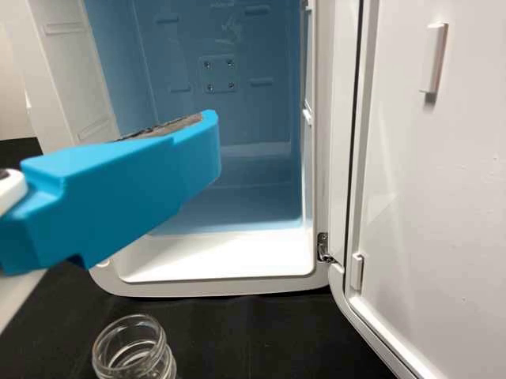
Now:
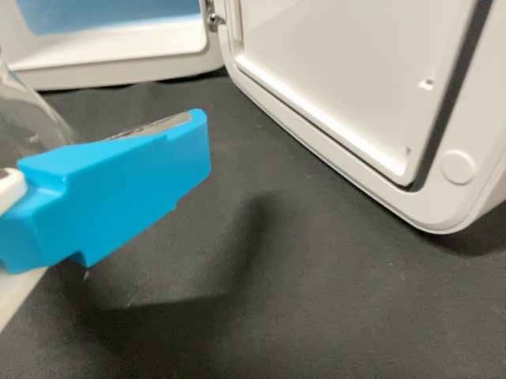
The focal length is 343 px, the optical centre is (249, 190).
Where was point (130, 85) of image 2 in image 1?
[235, 297]
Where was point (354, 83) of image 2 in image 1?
out of view
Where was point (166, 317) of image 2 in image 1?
out of view
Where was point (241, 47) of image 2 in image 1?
[358, 293]
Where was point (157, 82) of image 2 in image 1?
[261, 296]
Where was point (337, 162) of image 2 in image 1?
out of view
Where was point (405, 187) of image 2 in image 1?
out of view
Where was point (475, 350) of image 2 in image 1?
out of view
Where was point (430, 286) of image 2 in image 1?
out of view
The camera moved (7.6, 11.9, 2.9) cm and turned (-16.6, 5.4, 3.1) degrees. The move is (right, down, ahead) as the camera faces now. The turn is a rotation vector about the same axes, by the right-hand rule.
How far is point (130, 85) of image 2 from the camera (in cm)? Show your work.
Match in image 1: (235, 297)
Lens distortion: small
Without the rotation = (235, 297) rotated by (16.6, -5.4, -3.1) degrees = (207, 196)
Shift in y = 196 − 85 = 111 px
Pixels from centre = 196 − 190 = 6 px
Depth = (focal length × move down − pixels from centre × move ahead) ÷ shift = (343 × 11.9 − 6 × 2.9) ÷ 111 = (4081.7 − 17.4) ÷ 111 = 4064.3 ÷ 111 = 36.6 cm
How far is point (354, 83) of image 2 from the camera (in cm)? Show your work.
Match in image 1: out of view, so can't triangulate
Estimated depth ≈ 19.5 cm
